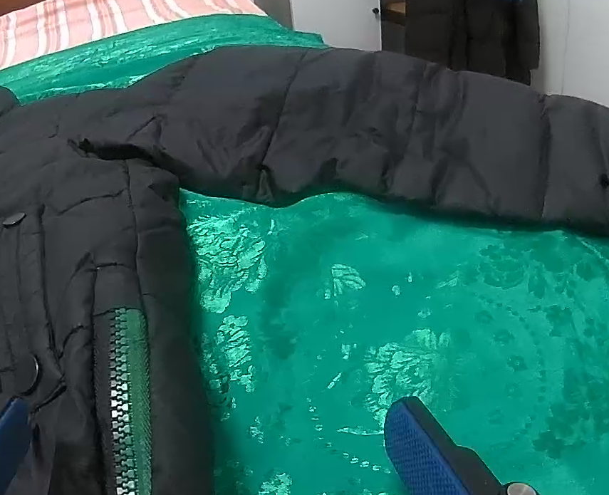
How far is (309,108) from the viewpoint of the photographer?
0.317m

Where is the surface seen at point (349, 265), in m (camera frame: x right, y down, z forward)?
(0.025, 0.009, 0.238)

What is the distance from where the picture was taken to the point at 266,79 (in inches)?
13.12

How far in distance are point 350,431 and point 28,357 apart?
0.135 metres

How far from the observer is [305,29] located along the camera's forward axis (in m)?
1.647

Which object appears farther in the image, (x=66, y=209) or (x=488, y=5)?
(x=488, y=5)

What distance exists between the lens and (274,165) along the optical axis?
0.298 m

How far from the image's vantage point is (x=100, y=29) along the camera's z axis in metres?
1.215

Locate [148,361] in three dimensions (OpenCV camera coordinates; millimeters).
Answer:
(-56, 42, 149)

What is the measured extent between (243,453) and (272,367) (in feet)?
0.139

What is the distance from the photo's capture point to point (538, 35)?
161.2 centimetres

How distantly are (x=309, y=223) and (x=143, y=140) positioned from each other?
0.139 m

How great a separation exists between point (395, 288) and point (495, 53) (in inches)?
68.39

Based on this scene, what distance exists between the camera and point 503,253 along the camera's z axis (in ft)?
0.785

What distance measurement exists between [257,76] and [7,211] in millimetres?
221

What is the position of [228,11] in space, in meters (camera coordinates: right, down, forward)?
(-0.202, -0.754, 1.233)

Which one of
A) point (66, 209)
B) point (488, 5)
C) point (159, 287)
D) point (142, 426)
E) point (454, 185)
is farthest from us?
point (488, 5)

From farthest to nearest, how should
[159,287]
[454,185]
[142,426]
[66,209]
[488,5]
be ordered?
[488,5] → [454,185] → [66,209] → [159,287] → [142,426]

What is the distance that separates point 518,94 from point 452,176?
115 millimetres

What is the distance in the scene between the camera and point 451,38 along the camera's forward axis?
149.1 cm

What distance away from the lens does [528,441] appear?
15.1cm

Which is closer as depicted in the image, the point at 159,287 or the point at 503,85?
the point at 159,287
